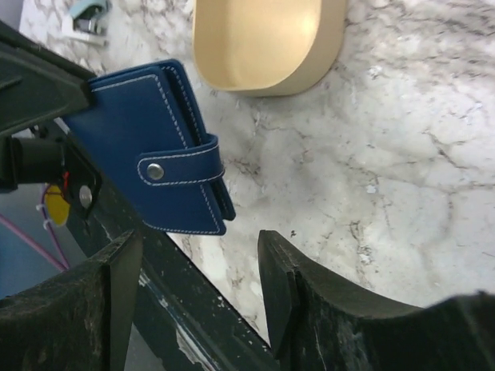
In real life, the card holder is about 10.2 centimeters long.
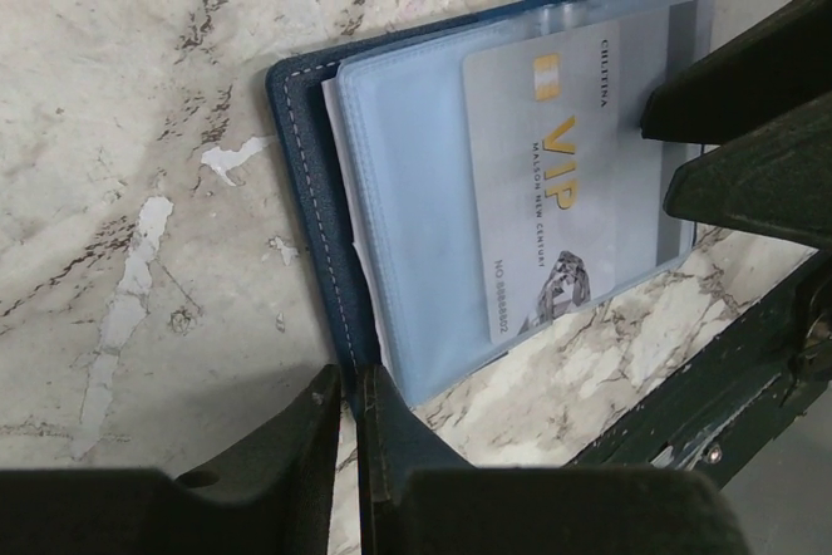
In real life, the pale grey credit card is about 8.5 centimeters long.
